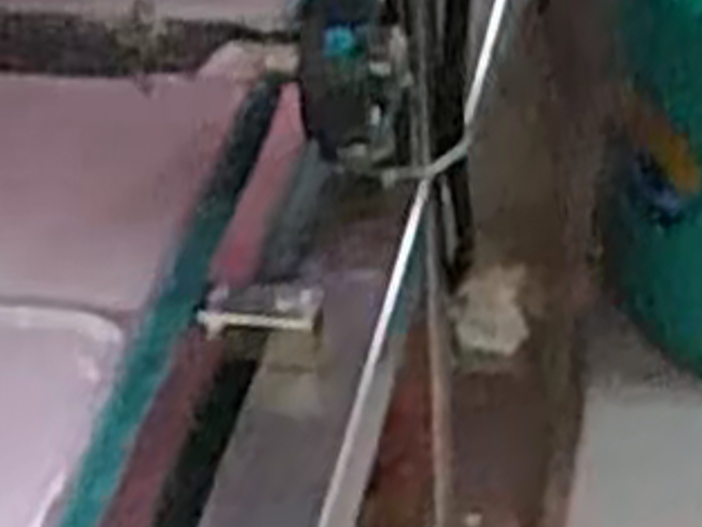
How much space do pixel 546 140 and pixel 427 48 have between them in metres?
0.581

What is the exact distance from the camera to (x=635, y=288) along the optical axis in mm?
1229

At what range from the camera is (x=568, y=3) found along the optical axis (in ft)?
3.889

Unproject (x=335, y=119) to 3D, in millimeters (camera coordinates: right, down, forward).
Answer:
(-6, -52, 635)

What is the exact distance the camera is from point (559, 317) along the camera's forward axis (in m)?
1.217

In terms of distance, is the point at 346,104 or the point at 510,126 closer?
the point at 346,104

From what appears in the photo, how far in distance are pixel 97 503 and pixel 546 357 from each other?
685 mm

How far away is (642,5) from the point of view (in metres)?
1.177

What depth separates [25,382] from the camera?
0.597 m

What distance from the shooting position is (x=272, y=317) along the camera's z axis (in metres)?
0.609

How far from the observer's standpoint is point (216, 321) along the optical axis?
1.996 feet

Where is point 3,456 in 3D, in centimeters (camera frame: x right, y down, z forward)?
(-11.1, 6.1, 57.4)

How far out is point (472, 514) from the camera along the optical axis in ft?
3.491

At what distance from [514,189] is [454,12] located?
1.906 ft

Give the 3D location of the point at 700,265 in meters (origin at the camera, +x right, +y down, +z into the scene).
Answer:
(0.233, 0.002, 1.172)

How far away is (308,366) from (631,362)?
25.78 inches

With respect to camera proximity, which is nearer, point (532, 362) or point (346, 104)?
point (346, 104)

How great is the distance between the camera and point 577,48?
1221 mm

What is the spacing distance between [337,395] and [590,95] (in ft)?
2.216

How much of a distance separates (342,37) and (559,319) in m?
0.635
